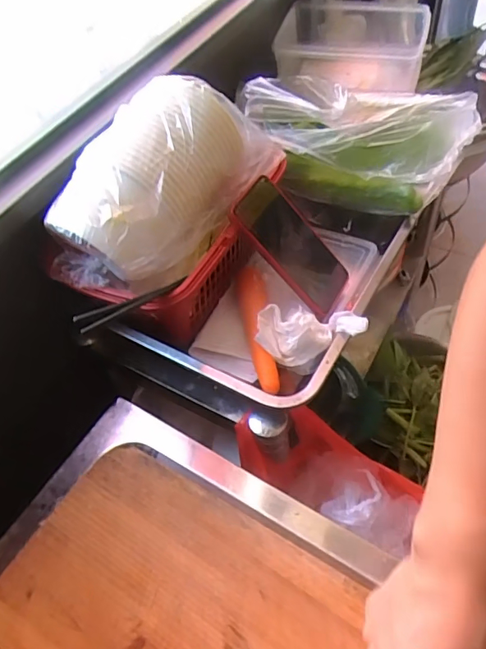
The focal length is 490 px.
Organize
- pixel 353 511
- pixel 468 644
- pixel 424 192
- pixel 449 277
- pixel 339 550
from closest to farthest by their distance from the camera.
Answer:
pixel 468 644
pixel 339 550
pixel 353 511
pixel 424 192
pixel 449 277

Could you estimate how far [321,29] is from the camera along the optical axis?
3.131 feet

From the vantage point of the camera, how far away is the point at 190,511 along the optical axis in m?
0.441

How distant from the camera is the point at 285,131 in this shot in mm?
580

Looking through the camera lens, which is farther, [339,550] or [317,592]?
[339,550]

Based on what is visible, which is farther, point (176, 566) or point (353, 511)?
point (353, 511)

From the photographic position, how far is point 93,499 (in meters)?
0.458

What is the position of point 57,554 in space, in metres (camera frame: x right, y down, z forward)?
(-0.163, 0.203, 0.431)

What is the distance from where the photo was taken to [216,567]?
1.347ft

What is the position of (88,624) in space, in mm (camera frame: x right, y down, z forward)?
(-125, 243, 396)

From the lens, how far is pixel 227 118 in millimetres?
498

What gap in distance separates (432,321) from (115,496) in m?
1.009

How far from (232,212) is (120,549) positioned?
1.106ft

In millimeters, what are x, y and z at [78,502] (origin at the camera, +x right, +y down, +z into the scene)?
(-154, 167, 458)

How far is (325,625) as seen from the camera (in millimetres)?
377

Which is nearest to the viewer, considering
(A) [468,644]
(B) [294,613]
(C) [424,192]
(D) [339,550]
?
(A) [468,644]

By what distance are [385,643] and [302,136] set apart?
0.502m

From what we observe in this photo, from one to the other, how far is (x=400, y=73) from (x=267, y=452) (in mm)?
574

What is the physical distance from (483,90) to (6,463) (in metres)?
1.165

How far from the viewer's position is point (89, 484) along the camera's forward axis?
0.468 m

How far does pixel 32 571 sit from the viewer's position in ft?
1.394

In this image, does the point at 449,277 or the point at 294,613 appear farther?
the point at 449,277

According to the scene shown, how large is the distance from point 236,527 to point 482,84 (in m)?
1.080
